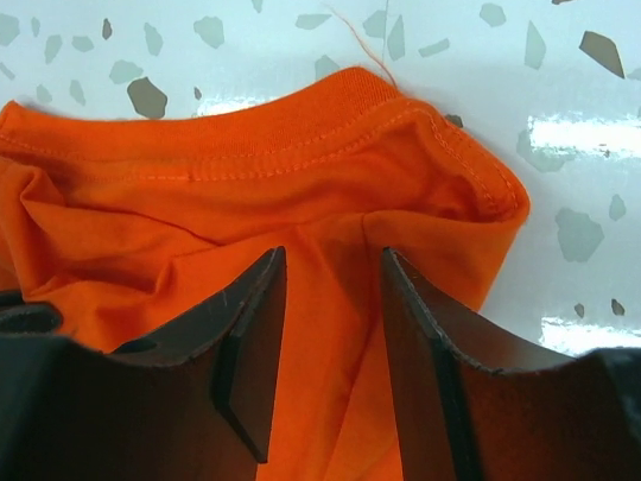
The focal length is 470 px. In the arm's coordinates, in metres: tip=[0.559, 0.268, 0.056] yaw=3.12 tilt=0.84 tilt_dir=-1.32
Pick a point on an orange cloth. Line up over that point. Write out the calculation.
Orange cloth: at (119, 222)
Where the gripper would land: (346, 250)
Gap right in the picture ≈ -0.099 m
Gap up in the picture ≈ 0.007 m
Picture right, in the arm's axes = (cos(yaw), sin(yaw)) = (cos(3.12), sin(3.12)) = (-1.000, 0.022)
Picture up, in the arm's axes = (-sin(yaw), cos(yaw)) = (-0.022, -1.000)
Move = gap right × picture right + gap up × picture up = -0.099 × (-1.000, 0.022) + 0.007 × (-0.022, -1.000) = (0.099, -0.009) m
Goal = tip + move = (0.559, 0.268) + (0.099, -0.009) = (0.658, 0.259) m
Distance to move = √(0.099² + (-0.009)²) = 0.099 m
Lined up before the move (within 0.02 m)? 0.099 ≥ 0.02, so no
